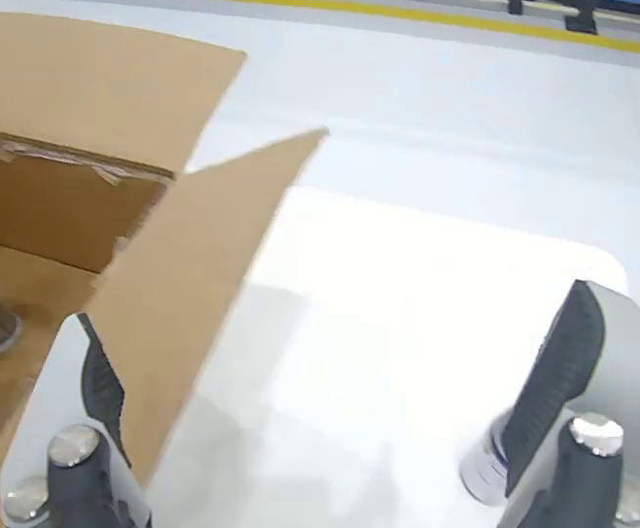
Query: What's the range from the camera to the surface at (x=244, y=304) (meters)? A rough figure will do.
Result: 0.43
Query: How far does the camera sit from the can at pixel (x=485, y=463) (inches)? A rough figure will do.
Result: 12
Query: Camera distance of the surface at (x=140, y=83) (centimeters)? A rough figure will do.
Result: 36
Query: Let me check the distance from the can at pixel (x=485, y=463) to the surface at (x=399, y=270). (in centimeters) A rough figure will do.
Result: 19
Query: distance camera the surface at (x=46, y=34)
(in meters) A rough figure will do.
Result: 0.39
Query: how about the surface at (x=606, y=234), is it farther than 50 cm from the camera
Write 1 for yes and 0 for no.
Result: 1
